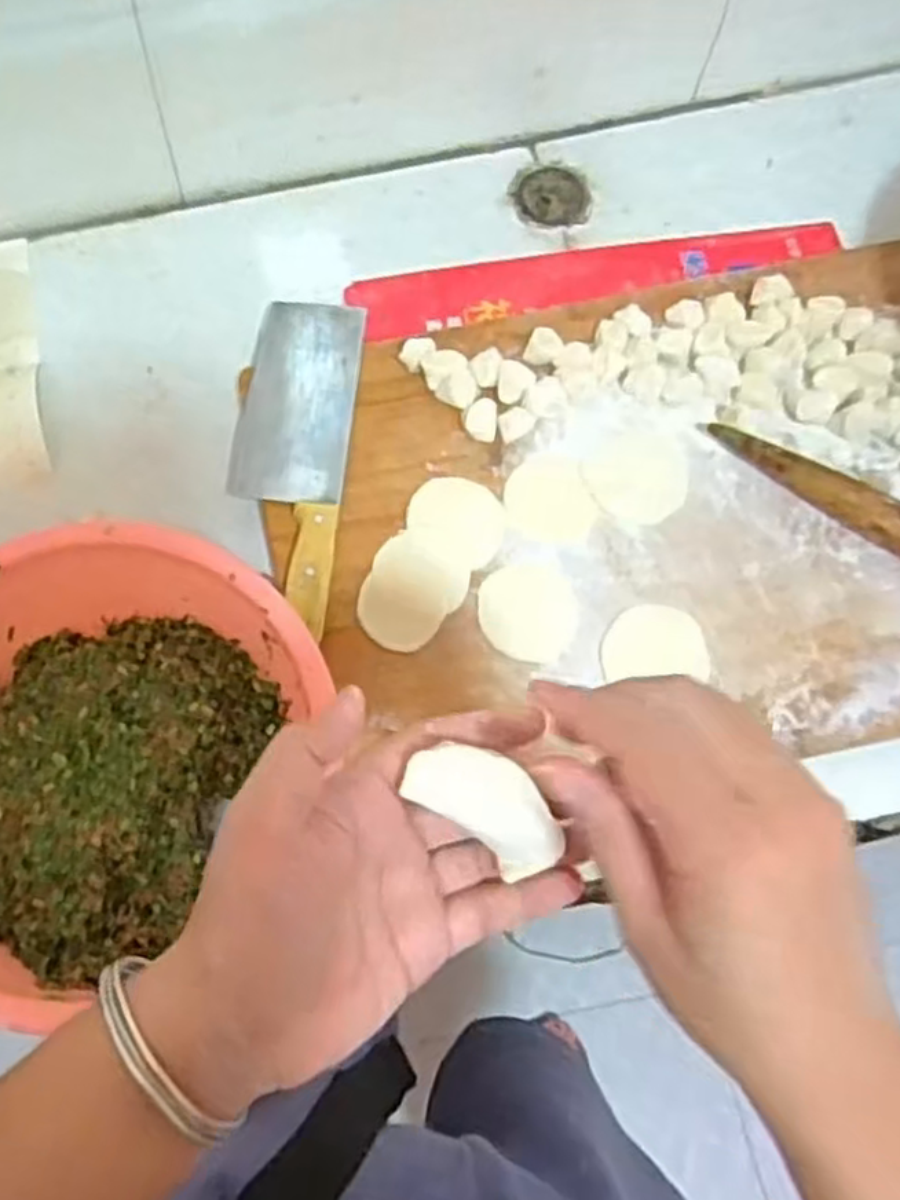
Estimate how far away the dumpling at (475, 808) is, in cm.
31.8
